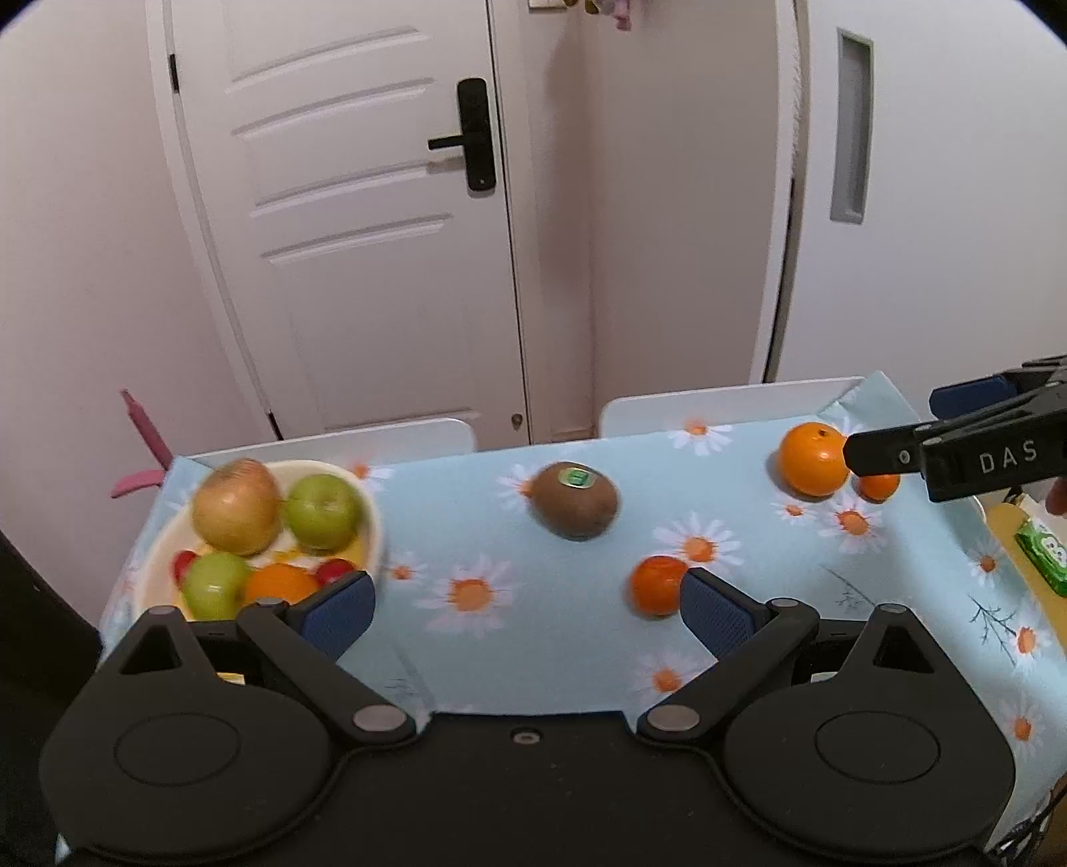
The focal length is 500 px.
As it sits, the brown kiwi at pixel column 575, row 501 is 0.036 m tall.
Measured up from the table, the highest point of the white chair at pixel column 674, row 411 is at 0.029 m.
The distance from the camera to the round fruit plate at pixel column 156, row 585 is 0.288 m.
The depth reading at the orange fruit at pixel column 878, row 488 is 0.322 m.
